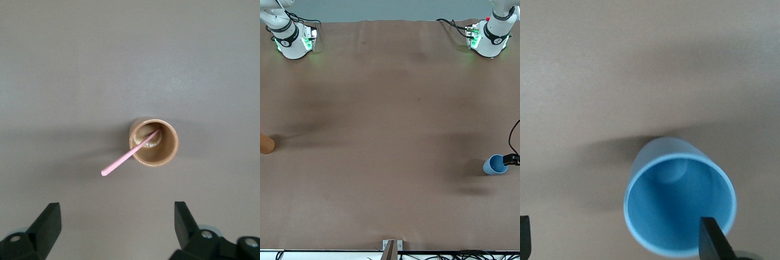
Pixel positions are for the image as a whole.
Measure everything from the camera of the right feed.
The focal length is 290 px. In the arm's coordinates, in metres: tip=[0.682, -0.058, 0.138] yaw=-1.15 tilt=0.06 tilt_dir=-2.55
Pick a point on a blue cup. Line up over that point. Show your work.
Blue cup: at (680, 197)
Where the gripper would land: (621, 167)
Error right in the picture ≈ 0.056 m
Error up in the picture ≈ -0.022 m
Picture right, in the arm's axes = (cos(yaw), sin(yaw)) = (cos(-1.15), sin(-1.15)) = (0.408, -0.913)
Picture up, in the arm's axes = (-sin(yaw), cos(yaw)) = (0.913, 0.408)
Move = error right · picture right + error up · picture up = 0.056 · (0.408, -0.913) + (-0.022) · (0.913, 0.408) = (0.003, -0.060) m
Goal = tip + move = (0.682, -0.058) + (0.003, -0.060) = (0.685, -0.118) m
Distance to move = √(0.003² + (-0.060)²) = 0.060 m
Lined up before the move (within 0.02 m)? 0.060 ≥ 0.02, so no
